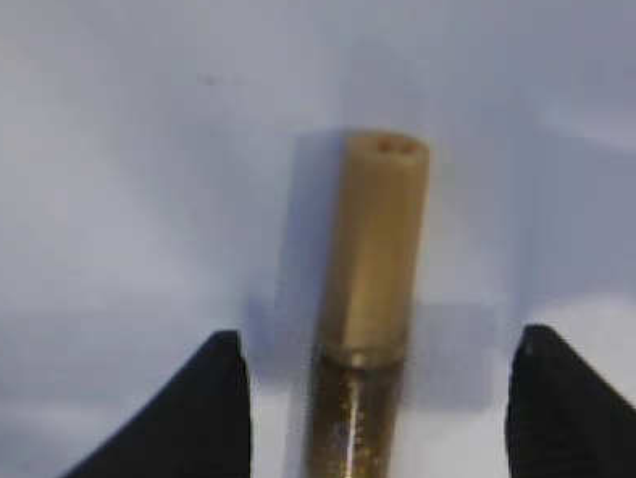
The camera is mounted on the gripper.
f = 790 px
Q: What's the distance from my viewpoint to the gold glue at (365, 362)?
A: 11.6 cm.
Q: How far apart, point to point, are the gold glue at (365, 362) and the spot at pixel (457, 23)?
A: 5.0 cm.
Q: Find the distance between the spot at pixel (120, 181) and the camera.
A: 12.3 cm.
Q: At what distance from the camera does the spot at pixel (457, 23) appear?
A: 10.6 cm.
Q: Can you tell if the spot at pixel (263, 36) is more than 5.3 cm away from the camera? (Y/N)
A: Y.
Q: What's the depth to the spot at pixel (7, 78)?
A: 11.8 cm.
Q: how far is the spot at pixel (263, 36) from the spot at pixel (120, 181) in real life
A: 3.2 cm.
